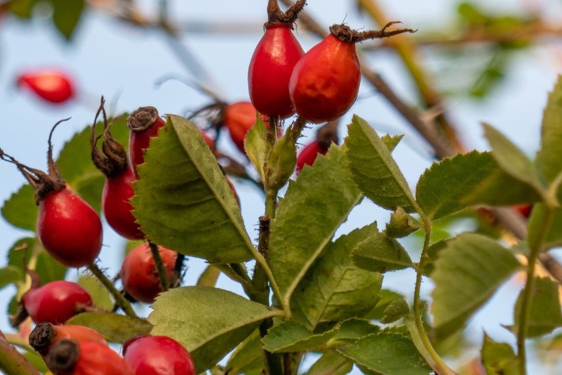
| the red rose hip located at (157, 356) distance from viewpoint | 8.7 inches |
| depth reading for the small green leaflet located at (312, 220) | 9.9 inches |
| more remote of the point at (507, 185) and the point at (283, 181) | the point at (283, 181) |
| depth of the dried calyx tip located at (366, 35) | 10.3 inches |
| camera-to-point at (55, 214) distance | 10.8 inches |
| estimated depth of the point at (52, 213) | 10.9 inches |
